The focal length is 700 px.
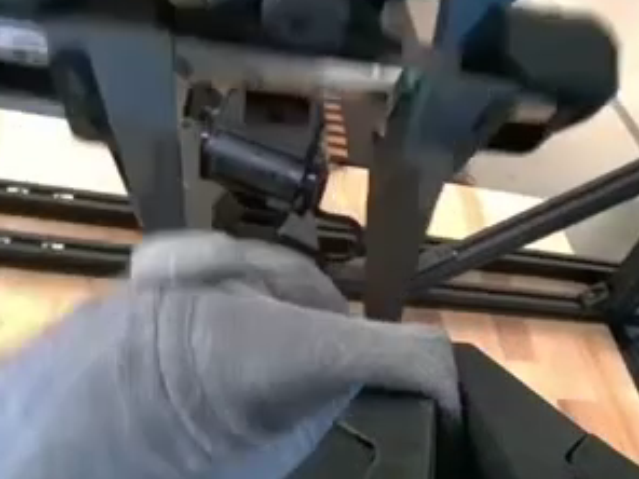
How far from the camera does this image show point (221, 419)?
104mm

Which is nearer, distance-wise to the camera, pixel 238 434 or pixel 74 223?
pixel 238 434

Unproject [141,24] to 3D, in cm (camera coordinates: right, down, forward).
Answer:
(-4.4, -5.3, 18.0)

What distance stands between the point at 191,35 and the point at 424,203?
7.9cm

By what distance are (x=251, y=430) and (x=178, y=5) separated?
0.13 metres

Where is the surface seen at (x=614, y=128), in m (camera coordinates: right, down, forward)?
(1.190, -0.450, 2.724)

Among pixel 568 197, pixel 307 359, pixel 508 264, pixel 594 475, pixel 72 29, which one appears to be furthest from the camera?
pixel 508 264

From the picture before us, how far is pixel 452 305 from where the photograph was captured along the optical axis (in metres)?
0.64

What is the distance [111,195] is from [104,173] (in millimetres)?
45

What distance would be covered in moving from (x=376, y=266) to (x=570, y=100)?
7.7cm

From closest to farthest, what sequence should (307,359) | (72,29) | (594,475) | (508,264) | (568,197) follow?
(594,475) → (307,359) → (72,29) → (568,197) → (508,264)

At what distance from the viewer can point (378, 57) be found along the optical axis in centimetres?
20.5

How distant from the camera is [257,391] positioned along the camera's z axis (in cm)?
10.2

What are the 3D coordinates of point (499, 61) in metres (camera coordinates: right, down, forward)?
(0.052, -0.051, 0.198)

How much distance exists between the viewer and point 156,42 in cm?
18.0

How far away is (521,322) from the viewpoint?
648 millimetres

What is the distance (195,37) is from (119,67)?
0.03 metres

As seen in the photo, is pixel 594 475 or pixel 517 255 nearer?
pixel 594 475

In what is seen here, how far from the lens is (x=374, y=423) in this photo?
76 millimetres

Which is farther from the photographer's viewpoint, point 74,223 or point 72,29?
point 74,223

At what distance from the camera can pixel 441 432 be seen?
80 millimetres

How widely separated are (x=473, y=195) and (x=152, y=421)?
0.69m

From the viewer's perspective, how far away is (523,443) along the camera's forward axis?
0.231 feet
